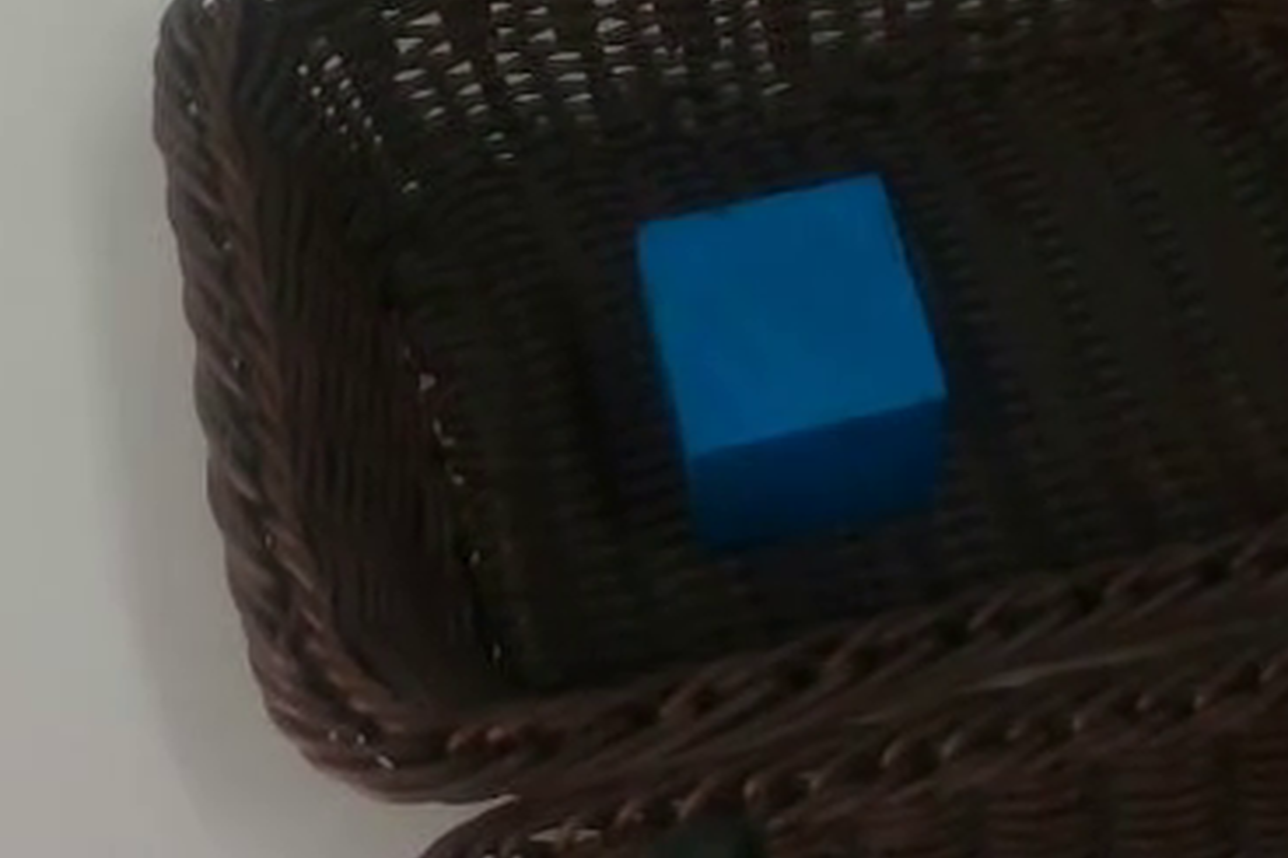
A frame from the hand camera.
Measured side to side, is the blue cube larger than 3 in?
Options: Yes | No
No
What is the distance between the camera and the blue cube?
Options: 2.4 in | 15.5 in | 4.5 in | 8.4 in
15.5 in
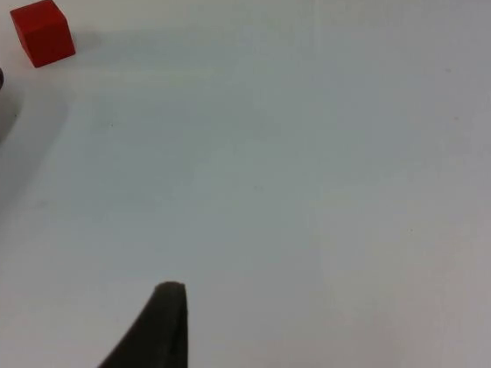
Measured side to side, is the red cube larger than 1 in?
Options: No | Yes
Yes
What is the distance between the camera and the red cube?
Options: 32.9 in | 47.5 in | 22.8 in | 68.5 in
22.8 in
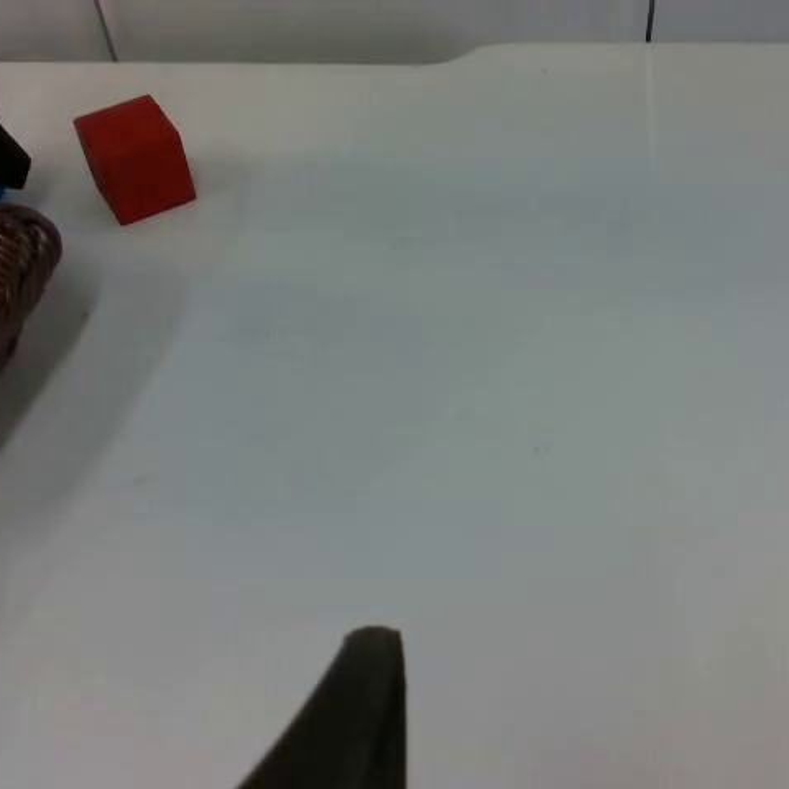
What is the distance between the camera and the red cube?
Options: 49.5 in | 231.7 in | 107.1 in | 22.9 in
22.9 in
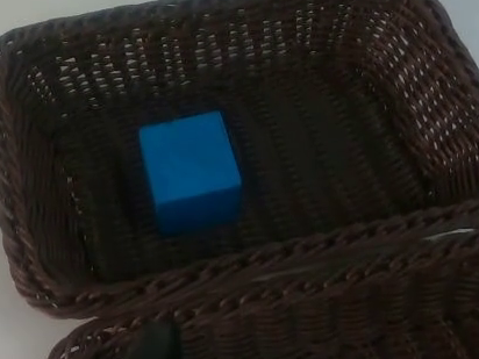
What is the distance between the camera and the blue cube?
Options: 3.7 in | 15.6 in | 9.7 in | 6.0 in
15.6 in
